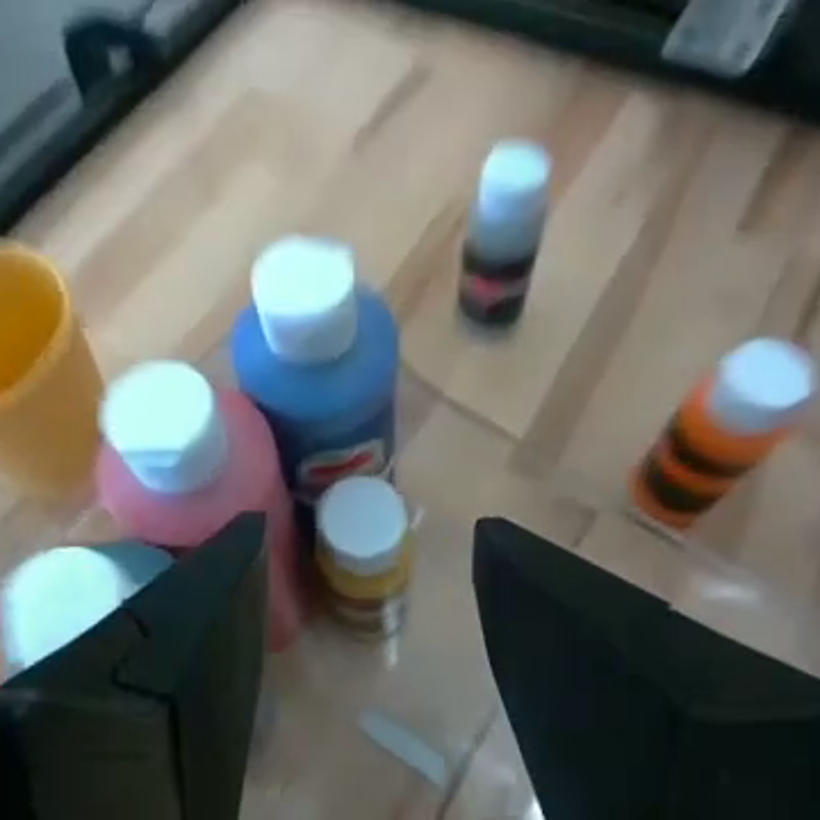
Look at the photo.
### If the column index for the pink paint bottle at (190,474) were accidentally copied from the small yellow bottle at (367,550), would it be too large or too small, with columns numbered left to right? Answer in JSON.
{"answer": "too large"}

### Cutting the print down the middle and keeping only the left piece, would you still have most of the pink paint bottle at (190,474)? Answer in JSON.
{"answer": "yes"}

